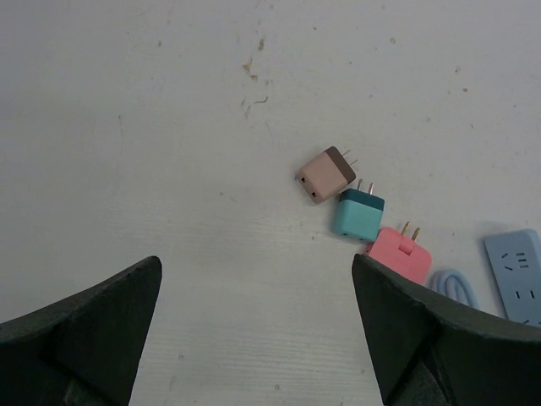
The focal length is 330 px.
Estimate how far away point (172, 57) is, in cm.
34.0
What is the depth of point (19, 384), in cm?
6.4
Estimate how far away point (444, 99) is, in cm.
39.3
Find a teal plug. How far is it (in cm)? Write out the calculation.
Location: (359, 211)
Endpoints: (352, 238), (364, 192)
Size in the image = √((364 − 352)² + (238 − 192)²) = 48 px
True size ≈ 4.6 cm
Distance from the camera = focal length × true size / size in the image = 330 × 4.6 / 48 = 31.6 cm
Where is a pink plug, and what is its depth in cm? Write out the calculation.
Location: (395, 249)
Endpoints: (379, 233), (430, 264)
Size in the image = √((430 − 379)² + (264 − 233)²) = 60 px
True size ≈ 6.3 cm
Distance from the camera = focal length × true size / size in the image = 330 × 6.3 / 60 = 34.6 cm
